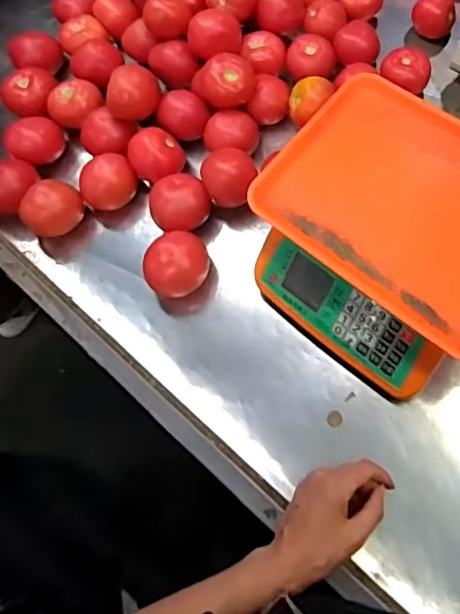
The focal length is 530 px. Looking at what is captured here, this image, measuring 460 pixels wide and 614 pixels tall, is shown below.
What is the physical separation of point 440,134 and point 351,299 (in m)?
0.217

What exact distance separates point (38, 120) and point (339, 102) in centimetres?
44.0

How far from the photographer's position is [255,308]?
2.247ft

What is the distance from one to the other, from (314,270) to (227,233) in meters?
0.176

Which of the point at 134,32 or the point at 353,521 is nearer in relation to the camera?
the point at 353,521

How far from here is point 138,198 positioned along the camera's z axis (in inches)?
30.04

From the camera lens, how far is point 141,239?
0.742 m

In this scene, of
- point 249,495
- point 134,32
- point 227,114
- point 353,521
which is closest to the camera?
point 353,521

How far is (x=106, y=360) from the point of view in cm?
67.8

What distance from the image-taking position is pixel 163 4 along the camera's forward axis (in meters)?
0.717

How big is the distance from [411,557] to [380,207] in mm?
343

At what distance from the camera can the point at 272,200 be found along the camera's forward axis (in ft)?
1.904

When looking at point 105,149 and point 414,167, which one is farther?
point 105,149

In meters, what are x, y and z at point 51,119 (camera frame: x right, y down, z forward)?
(-0.255, -0.274, 0.775)

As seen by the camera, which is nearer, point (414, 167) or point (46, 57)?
point (414, 167)

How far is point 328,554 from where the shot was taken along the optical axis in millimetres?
526

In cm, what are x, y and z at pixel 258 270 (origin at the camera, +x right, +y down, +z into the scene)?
(3.6, -4.9, 65.1)

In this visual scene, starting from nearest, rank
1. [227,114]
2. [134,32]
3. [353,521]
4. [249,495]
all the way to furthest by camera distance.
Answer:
1. [353,521]
2. [249,495]
3. [227,114]
4. [134,32]

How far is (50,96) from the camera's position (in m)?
0.768

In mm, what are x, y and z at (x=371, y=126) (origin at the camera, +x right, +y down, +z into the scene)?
(164, -209, 577)

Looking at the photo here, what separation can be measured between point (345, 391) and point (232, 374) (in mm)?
132

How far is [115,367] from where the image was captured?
0.679 meters

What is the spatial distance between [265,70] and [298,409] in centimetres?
46.5
